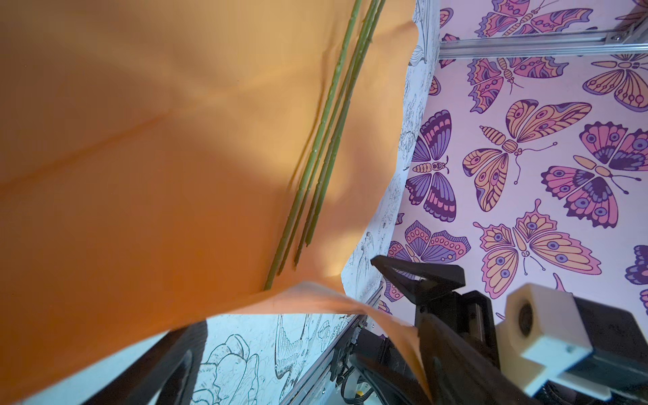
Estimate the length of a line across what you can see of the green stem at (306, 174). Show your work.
Actual size ≈ 21.1 cm
Opposite edges: (275, 275), (352, 33)
Size in pixels = √((352 − 275)² + (275 − 33)²) = 254 px
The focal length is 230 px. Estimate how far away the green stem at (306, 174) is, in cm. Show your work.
Distance = focal length × actual size ÷ size in pixels = 230 × 21.1 ÷ 254 = 19.1 cm
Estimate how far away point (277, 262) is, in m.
0.19
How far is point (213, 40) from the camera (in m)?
0.10
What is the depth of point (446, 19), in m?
0.62
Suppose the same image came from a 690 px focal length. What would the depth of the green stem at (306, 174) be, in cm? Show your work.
Distance = focal length × actual size ÷ size in pixels = 690 × 21.1 ÷ 254 = 57.3 cm
